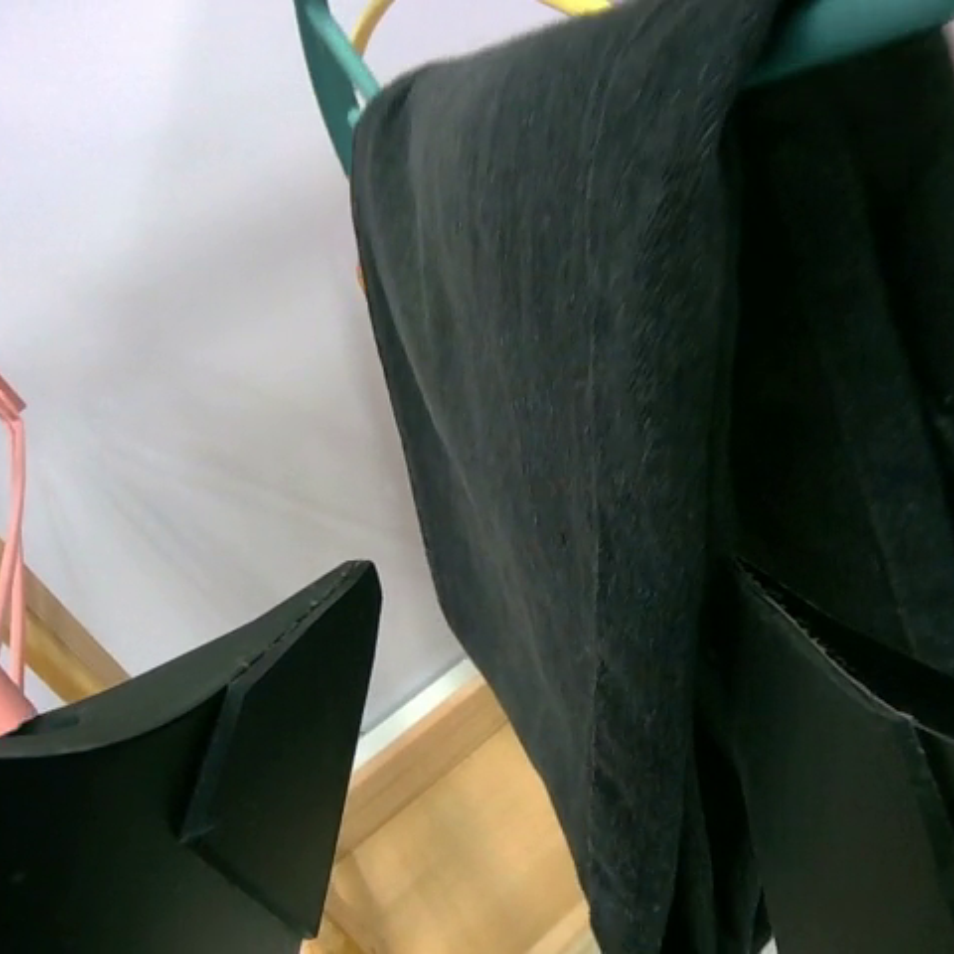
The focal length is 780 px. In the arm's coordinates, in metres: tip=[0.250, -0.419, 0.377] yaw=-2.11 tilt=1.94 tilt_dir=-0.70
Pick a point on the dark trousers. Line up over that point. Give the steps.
Dark trousers: pixel (567, 299)
Where the gripper would land: (541, 578)
Gap right in the picture ≈ 0.025 m
Gap up in the picture ≈ -0.001 m
Picture right, in the arm's axes = (cos(yaw), sin(yaw)) = (cos(-2.11), sin(-2.11)) = (-0.513, -0.858)
Picture up, in the arm's axes = (-sin(yaw), cos(yaw)) = (0.858, -0.513)
Move = gap right · picture right + gap up · picture up = 0.025 · (-0.513, -0.858) + (-0.001) · (0.858, -0.513) = (-0.014, -0.021) m
Goal = tip + move = (0.250, -0.419) + (-0.014, -0.021) = (0.236, -0.440) m
Length of the move = √((-0.014)² + (-0.021)²) = 0.025 m
Lined up before moving (within 0.02 m)? 0.025 ≥ 0.02, so no
